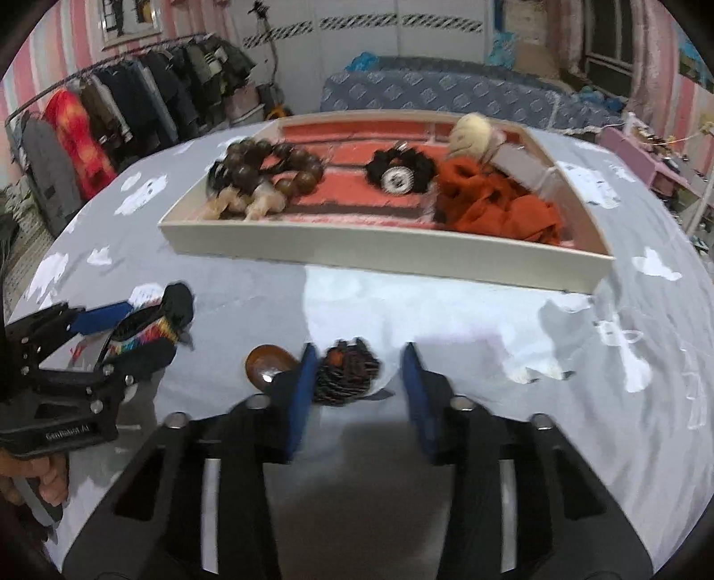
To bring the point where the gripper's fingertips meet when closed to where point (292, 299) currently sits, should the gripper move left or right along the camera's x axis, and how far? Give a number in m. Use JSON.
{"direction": "left", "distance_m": 0.038}

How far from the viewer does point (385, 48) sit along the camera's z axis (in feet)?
7.43

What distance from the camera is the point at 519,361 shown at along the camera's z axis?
0.377ft

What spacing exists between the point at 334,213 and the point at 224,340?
0.403ft

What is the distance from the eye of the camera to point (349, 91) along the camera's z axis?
1.15 m

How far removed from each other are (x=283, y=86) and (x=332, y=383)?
145.19 inches

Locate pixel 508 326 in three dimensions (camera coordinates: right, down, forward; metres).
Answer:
(0.080, 0.023, 0.128)

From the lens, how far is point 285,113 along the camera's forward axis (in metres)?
2.59

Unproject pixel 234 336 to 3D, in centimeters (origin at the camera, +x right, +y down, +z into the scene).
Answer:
(-6.9, 3.0, 14.4)

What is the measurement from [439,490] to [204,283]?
0.617 ft

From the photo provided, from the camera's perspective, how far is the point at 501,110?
3.550 ft

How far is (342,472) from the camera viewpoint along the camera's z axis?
0.307ft

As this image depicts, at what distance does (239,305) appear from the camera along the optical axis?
159 millimetres

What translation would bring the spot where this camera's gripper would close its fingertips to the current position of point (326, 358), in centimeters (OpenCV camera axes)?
(-1.4, -0.4, -1.1)

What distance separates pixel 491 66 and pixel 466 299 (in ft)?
11.38

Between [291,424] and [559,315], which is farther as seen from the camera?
[559,315]

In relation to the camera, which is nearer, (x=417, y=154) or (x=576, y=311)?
(x=576, y=311)

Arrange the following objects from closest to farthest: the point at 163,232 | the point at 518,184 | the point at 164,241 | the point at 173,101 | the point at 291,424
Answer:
the point at 291,424, the point at 518,184, the point at 163,232, the point at 164,241, the point at 173,101

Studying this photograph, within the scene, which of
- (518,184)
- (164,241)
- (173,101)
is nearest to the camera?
(518,184)

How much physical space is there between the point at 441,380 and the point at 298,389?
0.161 feet

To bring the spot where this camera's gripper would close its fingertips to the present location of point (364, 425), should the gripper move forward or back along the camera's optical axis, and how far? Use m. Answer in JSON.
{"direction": "back", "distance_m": 0.022}

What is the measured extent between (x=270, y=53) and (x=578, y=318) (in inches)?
142.84

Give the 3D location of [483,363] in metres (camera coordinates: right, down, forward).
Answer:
(0.061, 0.038, 0.118)

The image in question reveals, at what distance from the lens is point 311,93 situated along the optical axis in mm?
2753

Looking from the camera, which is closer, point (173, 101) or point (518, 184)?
point (518, 184)

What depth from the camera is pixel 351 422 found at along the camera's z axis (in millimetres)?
108

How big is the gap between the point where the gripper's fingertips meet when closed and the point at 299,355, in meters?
0.03
